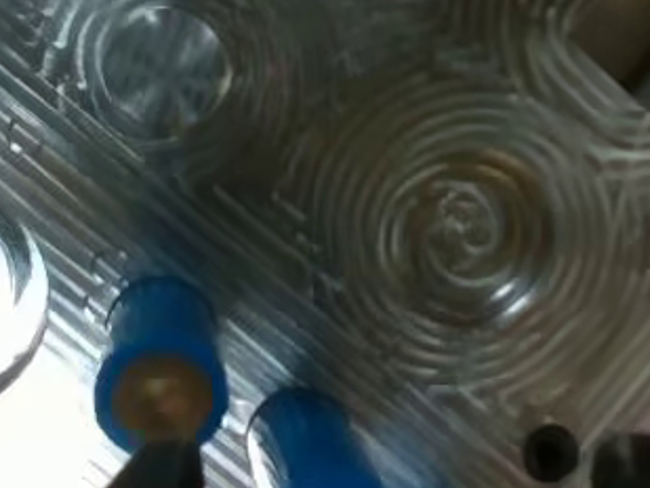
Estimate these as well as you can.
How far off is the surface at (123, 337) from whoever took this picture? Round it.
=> About 18 cm
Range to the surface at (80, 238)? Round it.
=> About 21 cm
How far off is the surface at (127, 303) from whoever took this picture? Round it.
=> About 21 cm
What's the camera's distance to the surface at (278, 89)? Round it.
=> About 21 cm
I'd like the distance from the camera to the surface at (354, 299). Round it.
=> About 22 cm
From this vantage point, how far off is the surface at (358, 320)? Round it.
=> About 22 cm
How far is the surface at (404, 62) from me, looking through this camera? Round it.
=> About 22 cm
